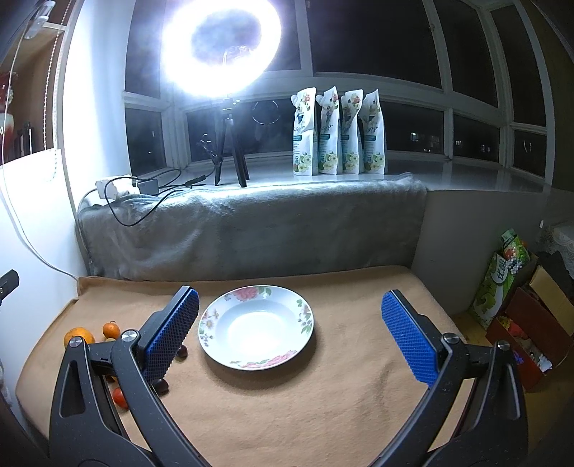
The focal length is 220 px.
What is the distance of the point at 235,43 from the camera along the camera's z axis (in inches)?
15.65

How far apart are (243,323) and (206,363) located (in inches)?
3.84

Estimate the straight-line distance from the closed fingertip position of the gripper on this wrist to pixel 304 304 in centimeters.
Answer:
23.9

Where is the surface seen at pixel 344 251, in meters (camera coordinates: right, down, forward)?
(0.112, 0.048, 0.428)

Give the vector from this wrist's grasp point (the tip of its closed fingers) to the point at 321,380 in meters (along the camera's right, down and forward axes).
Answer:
(0.043, 0.166, 0.110)

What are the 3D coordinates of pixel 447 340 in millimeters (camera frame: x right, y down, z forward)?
(62, 44, 61)

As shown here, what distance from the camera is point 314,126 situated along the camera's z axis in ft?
1.625

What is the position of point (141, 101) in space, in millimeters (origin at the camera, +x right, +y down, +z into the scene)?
(-621, -532, 675)

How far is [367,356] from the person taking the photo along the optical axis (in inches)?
10.43

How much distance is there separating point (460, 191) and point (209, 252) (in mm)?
553

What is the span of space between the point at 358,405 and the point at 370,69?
4.336 feet

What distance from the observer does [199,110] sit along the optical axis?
1.009 metres

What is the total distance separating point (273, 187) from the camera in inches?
15.67

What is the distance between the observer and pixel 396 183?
39.7cm

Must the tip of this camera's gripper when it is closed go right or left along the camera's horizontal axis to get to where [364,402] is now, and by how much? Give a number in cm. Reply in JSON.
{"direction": "right", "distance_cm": 9.3}

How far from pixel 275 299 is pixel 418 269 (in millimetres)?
342

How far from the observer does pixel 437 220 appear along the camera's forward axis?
406mm

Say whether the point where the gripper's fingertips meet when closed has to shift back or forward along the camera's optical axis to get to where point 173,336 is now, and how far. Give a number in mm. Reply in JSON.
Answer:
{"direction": "back", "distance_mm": 51}

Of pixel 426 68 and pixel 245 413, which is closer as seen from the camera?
pixel 245 413

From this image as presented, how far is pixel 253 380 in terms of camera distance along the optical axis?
0.804 ft

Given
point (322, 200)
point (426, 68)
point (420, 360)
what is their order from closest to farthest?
1. point (420, 360)
2. point (322, 200)
3. point (426, 68)

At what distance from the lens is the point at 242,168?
0.469 m

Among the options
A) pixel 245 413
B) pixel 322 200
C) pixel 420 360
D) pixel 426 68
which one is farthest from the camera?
pixel 426 68

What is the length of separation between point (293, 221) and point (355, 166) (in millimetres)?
260

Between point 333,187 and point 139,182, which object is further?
point 139,182

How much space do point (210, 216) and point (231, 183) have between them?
14.0cm
